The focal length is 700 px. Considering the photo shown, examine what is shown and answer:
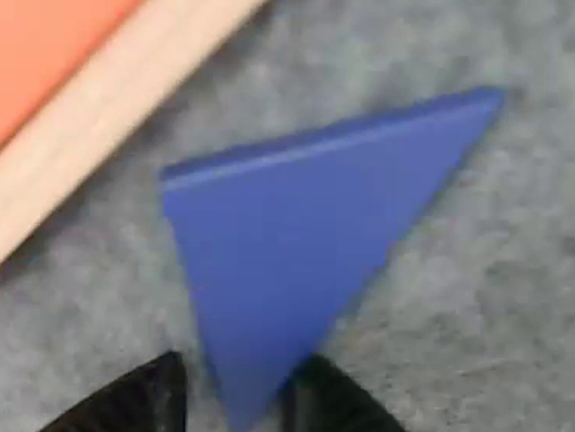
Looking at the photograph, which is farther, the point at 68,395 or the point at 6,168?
the point at 68,395

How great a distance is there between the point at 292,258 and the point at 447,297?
29 mm

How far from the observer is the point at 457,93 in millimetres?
110

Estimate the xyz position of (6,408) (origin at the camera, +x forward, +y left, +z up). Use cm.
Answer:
(12.3, 5.1, -3.5)

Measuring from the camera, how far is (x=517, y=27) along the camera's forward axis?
0.350ft

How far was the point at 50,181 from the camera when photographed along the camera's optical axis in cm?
9.7

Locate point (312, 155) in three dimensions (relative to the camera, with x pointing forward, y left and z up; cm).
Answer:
(10.7, -0.4, 0.9)

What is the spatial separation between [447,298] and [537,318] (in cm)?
1.6

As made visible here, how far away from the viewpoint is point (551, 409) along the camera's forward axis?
0.442 ft

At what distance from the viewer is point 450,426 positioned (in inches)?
5.29

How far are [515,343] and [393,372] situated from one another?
0.071 ft

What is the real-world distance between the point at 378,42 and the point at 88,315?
2.52 inches

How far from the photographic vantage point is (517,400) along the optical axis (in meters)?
0.133

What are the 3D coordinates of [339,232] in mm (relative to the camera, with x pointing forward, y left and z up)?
(113, -8, -3)

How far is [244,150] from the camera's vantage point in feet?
0.357

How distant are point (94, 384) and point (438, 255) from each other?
0.064 metres

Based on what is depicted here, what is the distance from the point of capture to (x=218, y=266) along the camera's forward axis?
0.372 ft

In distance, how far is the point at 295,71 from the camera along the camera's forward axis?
106mm

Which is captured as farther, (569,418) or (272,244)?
(569,418)
